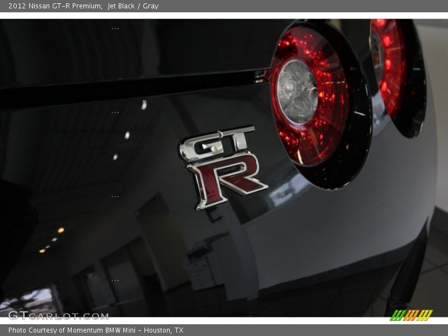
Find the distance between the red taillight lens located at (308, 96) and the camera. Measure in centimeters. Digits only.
83
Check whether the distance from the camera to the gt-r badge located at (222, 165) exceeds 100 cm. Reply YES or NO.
NO.
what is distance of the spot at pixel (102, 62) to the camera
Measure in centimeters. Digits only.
68
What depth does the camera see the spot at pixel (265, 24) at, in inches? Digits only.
30
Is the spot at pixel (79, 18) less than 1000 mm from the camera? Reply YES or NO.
YES.
